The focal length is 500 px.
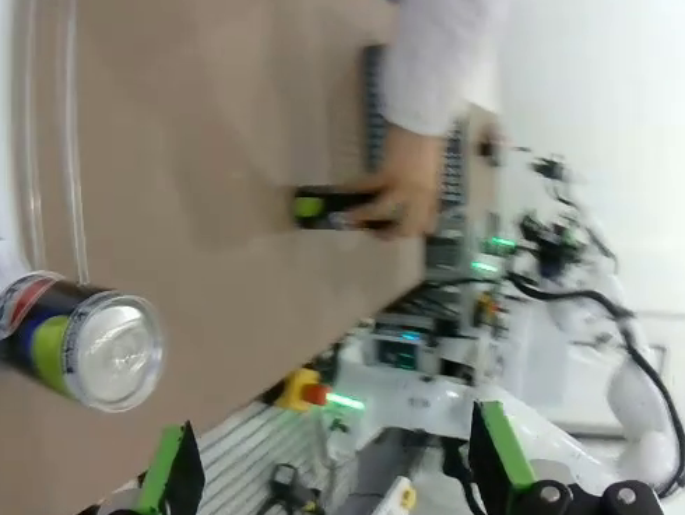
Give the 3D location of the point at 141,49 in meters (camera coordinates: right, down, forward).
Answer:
(-0.169, -0.180, 0.386)

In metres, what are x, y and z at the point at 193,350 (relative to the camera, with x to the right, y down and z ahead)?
(-0.144, 0.090, 0.469)

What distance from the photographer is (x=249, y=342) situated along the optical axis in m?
0.558

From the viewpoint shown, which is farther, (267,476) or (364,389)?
(364,389)

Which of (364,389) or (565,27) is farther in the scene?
(565,27)

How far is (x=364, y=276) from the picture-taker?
2.824 ft

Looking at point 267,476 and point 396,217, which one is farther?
point 267,476

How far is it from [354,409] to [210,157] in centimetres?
66.9

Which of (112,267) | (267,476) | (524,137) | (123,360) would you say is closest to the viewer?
(123,360)

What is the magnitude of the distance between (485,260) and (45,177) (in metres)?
2.752

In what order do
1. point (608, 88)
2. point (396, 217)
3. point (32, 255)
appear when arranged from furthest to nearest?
point (608, 88) → point (396, 217) → point (32, 255)

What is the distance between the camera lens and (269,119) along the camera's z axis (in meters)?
0.572

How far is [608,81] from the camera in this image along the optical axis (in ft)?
11.212

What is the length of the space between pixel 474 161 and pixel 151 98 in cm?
266.1

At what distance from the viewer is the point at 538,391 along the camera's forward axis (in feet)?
9.277

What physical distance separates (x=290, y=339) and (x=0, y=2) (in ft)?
1.648

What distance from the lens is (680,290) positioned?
10.988 ft

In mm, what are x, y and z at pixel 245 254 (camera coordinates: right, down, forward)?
(-106, -4, 544)

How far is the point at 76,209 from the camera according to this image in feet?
1.118

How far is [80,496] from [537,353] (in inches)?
113.64

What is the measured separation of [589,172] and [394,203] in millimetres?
3642

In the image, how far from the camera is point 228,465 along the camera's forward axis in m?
0.745

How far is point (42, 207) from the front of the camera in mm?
313
